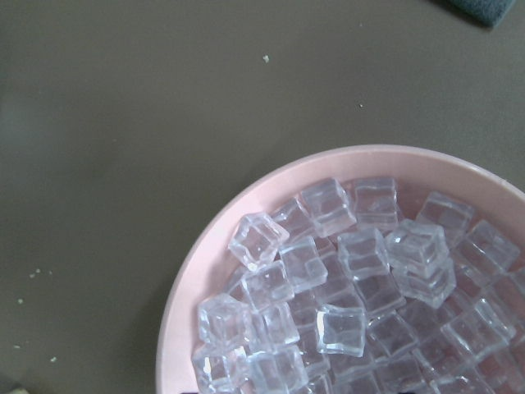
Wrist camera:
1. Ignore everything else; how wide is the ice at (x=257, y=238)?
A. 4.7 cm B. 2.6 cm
B
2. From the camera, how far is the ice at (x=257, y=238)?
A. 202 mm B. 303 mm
A
